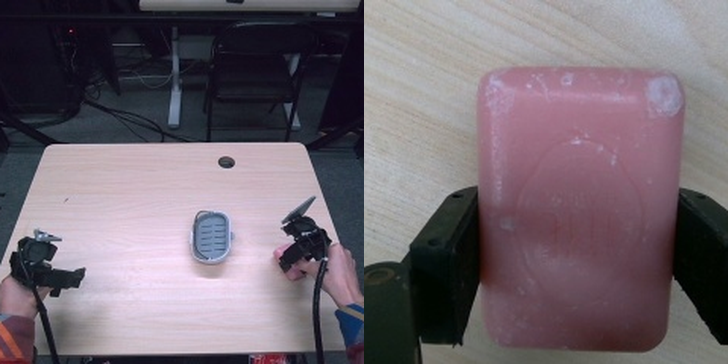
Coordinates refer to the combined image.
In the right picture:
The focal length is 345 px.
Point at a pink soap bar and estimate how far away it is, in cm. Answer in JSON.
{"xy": [579, 209], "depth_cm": 7.9}
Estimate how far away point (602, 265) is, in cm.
8.2
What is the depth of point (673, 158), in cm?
7.8
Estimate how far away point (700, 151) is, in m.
0.119
